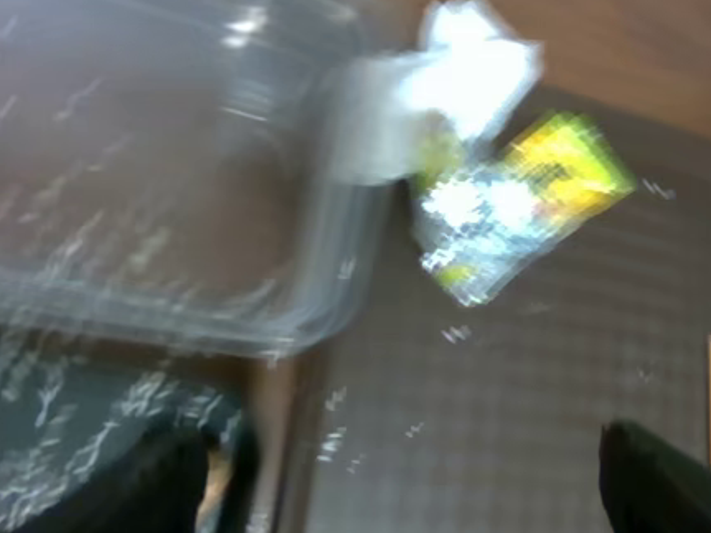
Input: Camera-to-spot at pixel (28, 58) range in centimeters?
Output: Looks like 26 cm.
Input: Would you say the spot at pixel (688, 84) sits under 49 cm away from the camera? Return a boolean.
Output: True
Input: How far is the spot at pixel (701, 126) from where the picture was taken in centimeters?
Output: That's 35 cm.
Input: How far away from the viewer does the spot at pixel (639, 32) sit in centimeters?
Output: Looks like 35 cm.
Input: Say the depth of the spot at pixel (208, 98). Measure in centimeters.
Output: Looks like 28 cm.
Input: Estimate the camera's range to the spot at pixel (543, 396). Measure in centimeters.
Output: 29 cm from the camera.
